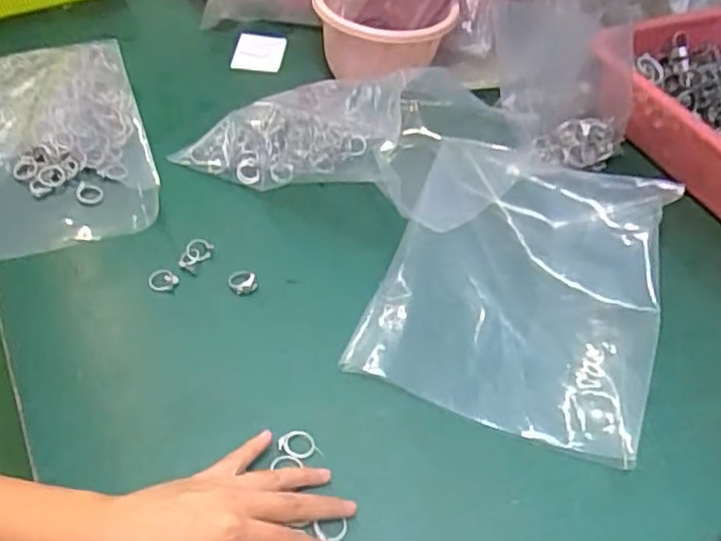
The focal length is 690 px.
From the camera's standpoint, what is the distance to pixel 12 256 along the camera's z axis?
0.562 m

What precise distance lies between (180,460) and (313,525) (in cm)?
10.6

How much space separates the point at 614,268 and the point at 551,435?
14.1cm

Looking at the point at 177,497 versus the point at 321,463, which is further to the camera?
the point at 321,463

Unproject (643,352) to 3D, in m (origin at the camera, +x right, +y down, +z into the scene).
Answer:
(0.201, 0.061, 0.507)

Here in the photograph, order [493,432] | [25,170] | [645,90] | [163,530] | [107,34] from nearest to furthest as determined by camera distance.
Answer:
[163,530]
[493,432]
[25,170]
[645,90]
[107,34]

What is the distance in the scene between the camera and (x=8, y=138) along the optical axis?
2.099 feet

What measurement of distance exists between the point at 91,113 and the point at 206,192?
0.478 feet

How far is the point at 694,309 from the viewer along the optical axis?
1.965 ft

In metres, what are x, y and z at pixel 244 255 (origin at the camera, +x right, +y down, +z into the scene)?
(-0.100, -0.012, 0.583)

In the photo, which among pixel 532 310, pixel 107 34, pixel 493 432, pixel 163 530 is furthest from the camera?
pixel 107 34

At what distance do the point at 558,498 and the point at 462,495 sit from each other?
65mm

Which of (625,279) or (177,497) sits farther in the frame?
(625,279)

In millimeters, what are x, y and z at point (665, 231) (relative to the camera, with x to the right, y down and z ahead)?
(270, -32, 646)

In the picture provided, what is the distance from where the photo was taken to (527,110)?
784 mm

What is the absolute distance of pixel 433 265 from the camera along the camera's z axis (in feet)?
1.849

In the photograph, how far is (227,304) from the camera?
546 millimetres

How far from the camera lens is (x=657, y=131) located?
69.9cm

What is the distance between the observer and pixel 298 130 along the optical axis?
0.684 m

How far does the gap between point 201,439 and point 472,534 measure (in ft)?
0.633

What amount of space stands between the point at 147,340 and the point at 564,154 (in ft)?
1.447

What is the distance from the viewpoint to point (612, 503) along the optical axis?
46.4cm

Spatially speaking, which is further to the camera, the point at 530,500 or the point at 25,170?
the point at 25,170
